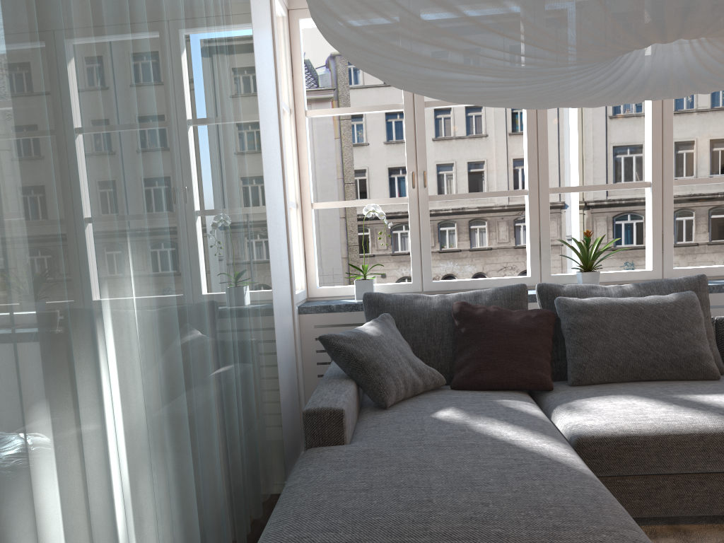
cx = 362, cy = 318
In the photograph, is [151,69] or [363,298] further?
[363,298]

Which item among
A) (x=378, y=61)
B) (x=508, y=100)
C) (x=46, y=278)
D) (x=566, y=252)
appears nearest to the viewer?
(x=46, y=278)

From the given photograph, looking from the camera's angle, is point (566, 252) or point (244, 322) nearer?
point (244, 322)

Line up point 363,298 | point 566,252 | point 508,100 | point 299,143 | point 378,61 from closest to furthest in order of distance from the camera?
1. point 378,61
2. point 508,100
3. point 363,298
4. point 299,143
5. point 566,252

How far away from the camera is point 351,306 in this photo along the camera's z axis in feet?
11.2

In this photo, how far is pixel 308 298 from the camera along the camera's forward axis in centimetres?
376

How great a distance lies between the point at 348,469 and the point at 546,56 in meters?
1.29

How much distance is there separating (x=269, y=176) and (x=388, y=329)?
89cm

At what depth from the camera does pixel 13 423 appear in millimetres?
939

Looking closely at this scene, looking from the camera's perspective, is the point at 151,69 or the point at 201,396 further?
the point at 201,396

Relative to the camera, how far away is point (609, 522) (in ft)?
4.93

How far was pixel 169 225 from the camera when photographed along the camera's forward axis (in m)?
1.61

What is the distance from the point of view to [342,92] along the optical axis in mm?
58569

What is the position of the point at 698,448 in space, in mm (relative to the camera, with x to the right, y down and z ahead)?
(1170, 453, 2176)

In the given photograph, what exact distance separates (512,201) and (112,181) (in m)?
57.1

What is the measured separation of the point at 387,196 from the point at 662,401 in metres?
58.7

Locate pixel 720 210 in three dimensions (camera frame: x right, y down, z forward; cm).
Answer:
(2638, -795, 4597)

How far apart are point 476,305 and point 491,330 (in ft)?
0.57

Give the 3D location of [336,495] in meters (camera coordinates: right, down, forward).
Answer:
(-0.07, 0.49, 1.74)

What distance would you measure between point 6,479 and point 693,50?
60.1 inches

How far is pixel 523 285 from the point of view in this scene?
3105mm

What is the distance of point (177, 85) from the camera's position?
172cm

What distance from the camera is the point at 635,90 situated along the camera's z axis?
4.90ft
